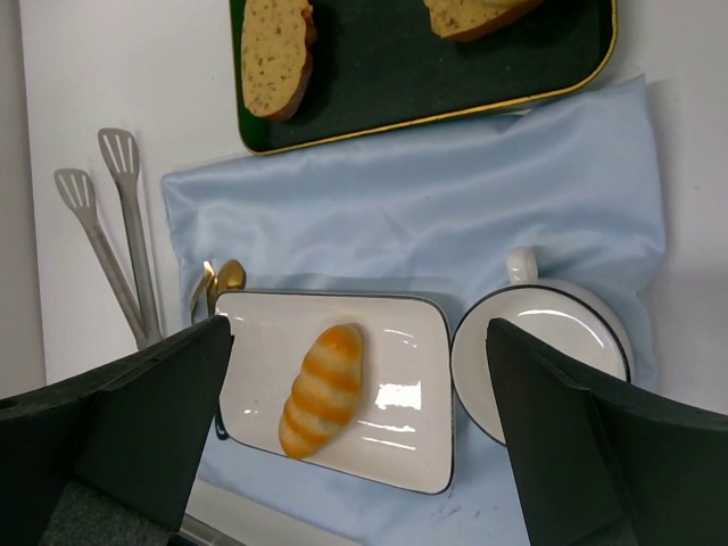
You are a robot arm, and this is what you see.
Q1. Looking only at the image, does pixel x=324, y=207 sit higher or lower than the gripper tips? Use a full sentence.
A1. In the image, pixel x=324, y=207 appears higher than the gripper tips.

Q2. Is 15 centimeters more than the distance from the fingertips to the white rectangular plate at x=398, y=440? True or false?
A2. false

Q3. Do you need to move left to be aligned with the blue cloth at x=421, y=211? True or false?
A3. false

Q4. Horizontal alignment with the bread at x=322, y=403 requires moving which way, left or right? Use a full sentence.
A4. Aligning the TCP with the bread at x=322, y=403 requires a shift to the left.

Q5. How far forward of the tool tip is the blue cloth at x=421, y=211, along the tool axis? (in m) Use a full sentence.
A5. The gripper's remaining advance to be level with the blue cloth at x=421, y=211 is 0.17 meters.

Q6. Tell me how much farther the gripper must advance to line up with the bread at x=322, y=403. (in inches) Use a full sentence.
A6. Moving straight along its axis, the tool tip reaches the level of the bread at x=322, y=403 after 3 inches.

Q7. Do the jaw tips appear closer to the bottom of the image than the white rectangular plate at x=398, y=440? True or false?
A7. False.

